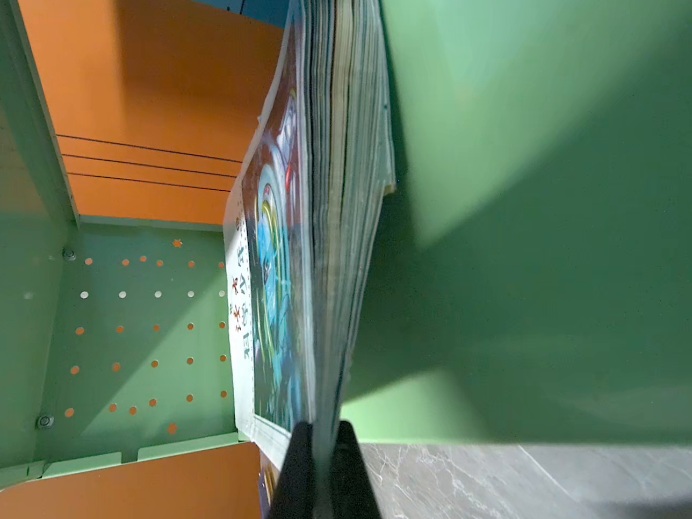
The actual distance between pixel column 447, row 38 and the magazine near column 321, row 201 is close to 5 cm.
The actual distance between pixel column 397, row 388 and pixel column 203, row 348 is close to 27 cm.
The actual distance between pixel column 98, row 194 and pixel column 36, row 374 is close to 33 cm.
